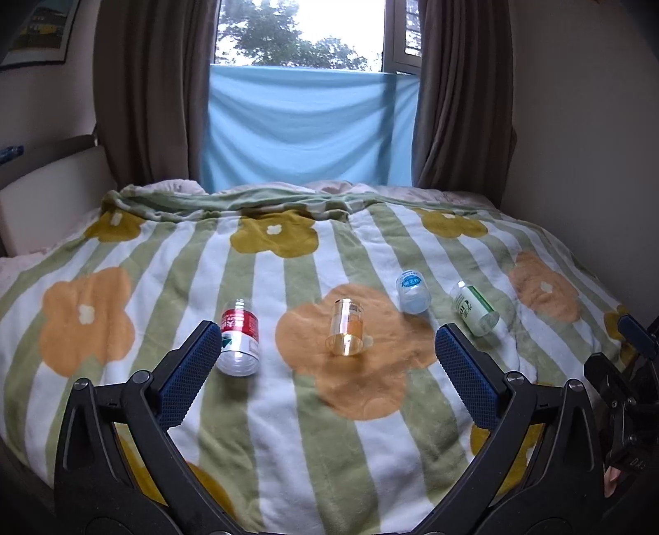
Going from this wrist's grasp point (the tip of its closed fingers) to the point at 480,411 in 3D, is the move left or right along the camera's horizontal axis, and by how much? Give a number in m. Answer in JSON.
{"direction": "right", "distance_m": 0.053}

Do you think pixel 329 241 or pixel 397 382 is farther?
pixel 329 241

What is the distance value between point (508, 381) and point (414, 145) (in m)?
1.309

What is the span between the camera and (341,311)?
409 millimetres

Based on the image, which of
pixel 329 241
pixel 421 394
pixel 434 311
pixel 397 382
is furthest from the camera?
pixel 329 241

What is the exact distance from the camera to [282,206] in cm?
76.8

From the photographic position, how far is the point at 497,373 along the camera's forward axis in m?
0.068

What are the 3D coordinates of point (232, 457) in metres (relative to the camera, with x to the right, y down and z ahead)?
(-0.119, 0.251, 0.215)

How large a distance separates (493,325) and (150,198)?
39.35 inches

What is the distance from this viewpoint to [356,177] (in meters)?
1.285

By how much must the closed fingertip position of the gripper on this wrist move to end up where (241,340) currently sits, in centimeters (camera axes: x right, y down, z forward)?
(-12.4, 8.9, 19.4)

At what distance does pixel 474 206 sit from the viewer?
101.2 cm

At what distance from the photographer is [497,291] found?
512mm

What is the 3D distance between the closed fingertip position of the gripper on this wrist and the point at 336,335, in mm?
274

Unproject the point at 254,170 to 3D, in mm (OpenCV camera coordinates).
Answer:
(-374, -403, 1166)

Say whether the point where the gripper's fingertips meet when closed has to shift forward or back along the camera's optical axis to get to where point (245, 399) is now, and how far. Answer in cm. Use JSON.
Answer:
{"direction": "forward", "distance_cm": 16.2}

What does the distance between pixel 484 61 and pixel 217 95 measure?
4.453ft

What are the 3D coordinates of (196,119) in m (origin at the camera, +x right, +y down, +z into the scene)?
(-0.574, -0.567, 0.872)

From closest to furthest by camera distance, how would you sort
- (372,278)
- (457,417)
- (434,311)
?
1. (457,417)
2. (434,311)
3. (372,278)

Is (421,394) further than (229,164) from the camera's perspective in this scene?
No

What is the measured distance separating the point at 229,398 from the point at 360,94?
128.9cm

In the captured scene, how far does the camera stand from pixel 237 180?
3.855ft

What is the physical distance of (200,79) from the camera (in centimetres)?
77.0

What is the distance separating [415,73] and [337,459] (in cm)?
151.8

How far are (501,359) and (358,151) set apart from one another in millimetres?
1139

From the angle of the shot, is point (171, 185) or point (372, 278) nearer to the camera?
point (372, 278)

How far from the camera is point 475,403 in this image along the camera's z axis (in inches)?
2.69
